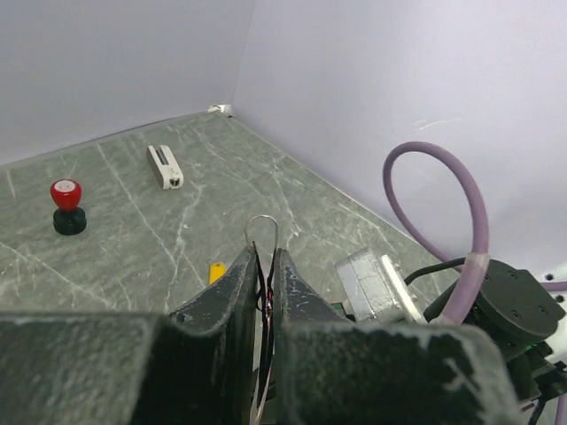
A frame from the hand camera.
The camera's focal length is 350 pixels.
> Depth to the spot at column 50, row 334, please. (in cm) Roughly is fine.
3cm.
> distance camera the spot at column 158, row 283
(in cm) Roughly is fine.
47cm.
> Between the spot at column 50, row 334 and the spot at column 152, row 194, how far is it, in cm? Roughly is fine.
60cm.
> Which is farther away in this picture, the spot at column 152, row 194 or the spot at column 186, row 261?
The spot at column 152, row 194.
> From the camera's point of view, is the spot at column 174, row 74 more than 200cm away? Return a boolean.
False
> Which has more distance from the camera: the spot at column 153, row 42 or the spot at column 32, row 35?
The spot at column 153, row 42.
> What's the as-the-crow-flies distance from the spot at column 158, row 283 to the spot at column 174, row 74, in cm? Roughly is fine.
46cm.
